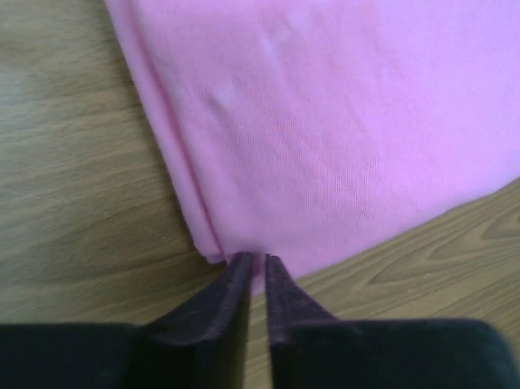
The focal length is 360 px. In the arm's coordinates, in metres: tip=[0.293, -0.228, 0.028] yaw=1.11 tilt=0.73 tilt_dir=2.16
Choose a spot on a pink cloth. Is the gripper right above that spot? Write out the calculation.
Pink cloth: at (322, 126)
Where the gripper would land: (254, 257)
Gap right in the picture ≈ 0.031 m
Gap up in the picture ≈ 0.054 m
Picture right, in the arm's axes = (cos(yaw), sin(yaw)) = (cos(1.11), sin(1.11)) = (0.445, 0.896)
Picture up, in the arm's axes = (-sin(yaw), cos(yaw)) = (-0.896, 0.445)
Move = gap right × picture right + gap up × picture up = 0.031 × (0.445, 0.896) + 0.054 × (-0.896, 0.445) = (-0.035, 0.052) m
Goal = tip + move = (0.293, -0.228) + (-0.035, 0.052) = (0.258, -0.176) m
Distance to move = √((-0.035)² + 0.052²) = 0.063 m
Lined up (within 0.02 m)? 0.063 ≥ 0.02, so no
